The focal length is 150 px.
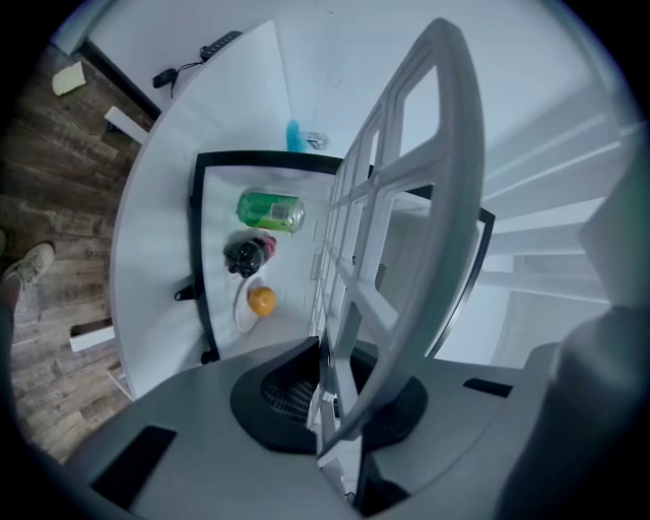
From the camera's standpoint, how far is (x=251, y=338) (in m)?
0.366

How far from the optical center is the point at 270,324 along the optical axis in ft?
1.383

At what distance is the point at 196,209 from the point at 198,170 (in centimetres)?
6.1

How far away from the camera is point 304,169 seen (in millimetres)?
168

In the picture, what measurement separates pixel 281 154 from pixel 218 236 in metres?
0.175

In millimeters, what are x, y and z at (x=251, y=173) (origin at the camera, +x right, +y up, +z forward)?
(-105, 127, 190)

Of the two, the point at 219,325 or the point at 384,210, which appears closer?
the point at 384,210

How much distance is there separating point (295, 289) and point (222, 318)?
214 mm

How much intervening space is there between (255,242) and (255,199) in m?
0.080

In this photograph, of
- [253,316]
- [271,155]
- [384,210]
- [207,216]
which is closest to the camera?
[384,210]

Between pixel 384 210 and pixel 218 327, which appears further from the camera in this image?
pixel 218 327

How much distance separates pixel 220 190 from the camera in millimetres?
209

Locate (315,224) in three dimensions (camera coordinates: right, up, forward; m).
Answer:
(-0.024, 0.095, 0.388)

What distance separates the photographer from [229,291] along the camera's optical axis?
0.290 metres

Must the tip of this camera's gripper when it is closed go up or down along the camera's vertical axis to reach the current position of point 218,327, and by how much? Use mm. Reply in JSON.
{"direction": "down", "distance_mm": 85}

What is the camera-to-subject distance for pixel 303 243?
0.406m

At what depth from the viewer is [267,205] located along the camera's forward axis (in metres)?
0.259

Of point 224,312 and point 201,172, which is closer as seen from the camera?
point 201,172

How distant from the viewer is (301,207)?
0.281 m

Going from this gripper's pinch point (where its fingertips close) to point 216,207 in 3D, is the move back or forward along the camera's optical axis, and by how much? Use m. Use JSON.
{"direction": "forward", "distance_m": 0.105}

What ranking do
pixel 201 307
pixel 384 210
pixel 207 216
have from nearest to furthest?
pixel 384 210
pixel 207 216
pixel 201 307

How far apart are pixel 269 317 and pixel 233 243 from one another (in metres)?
0.268

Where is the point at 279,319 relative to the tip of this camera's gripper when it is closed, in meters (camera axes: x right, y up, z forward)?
(-0.145, -0.125, 0.335)

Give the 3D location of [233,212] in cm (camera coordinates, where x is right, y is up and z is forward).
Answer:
(-16.9, 9.1, 25.3)

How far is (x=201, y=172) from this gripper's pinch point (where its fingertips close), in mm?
277

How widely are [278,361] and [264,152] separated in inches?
8.49

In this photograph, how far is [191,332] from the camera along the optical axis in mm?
241
